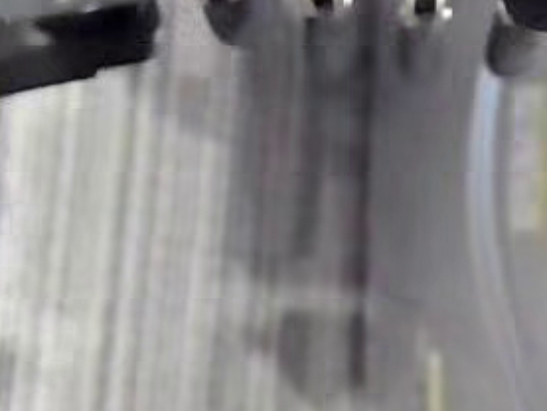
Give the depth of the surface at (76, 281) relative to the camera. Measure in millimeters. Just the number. 615
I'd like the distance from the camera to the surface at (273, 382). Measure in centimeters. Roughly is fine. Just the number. 64
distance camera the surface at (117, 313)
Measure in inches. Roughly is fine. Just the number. 24
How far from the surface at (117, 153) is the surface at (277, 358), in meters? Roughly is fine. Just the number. 0.26
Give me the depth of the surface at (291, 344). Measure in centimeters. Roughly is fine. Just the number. 63
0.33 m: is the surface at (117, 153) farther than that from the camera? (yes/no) Yes
